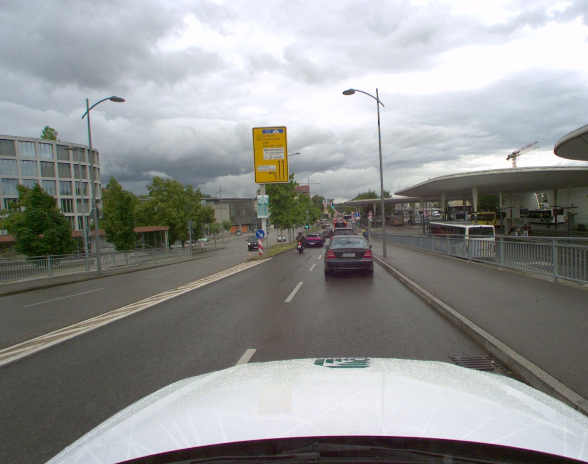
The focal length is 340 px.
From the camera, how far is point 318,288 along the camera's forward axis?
902 cm

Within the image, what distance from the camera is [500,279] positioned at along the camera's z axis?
7694 millimetres

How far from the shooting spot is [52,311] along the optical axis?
8.44 meters

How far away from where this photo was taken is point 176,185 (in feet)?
180

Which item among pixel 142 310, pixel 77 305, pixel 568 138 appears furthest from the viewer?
pixel 568 138

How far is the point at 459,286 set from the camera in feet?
24.3

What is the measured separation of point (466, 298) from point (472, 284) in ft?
4.76

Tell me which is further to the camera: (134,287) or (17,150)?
(17,150)

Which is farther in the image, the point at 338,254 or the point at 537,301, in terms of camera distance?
the point at 338,254

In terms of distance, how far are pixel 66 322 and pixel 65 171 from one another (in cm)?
8298

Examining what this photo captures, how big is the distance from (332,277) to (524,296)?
5953 mm

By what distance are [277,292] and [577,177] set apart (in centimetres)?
3544

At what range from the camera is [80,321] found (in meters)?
7.02

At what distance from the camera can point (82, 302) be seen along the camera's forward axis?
9706 mm

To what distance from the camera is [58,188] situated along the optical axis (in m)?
76.1

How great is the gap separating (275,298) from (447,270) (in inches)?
215

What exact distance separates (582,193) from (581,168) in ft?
139

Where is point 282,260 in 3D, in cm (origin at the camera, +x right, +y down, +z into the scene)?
(-51, 153, 1918)

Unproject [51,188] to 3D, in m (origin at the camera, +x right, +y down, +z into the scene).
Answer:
(-47.81, -8.71, 75.39)

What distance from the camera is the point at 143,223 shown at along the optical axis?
188ft

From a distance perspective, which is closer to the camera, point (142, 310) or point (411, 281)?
point (142, 310)

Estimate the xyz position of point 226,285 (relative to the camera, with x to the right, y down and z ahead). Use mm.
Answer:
(-1870, 1532, 10213)

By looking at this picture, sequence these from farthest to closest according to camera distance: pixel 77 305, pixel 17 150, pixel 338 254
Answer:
pixel 17 150, pixel 338 254, pixel 77 305
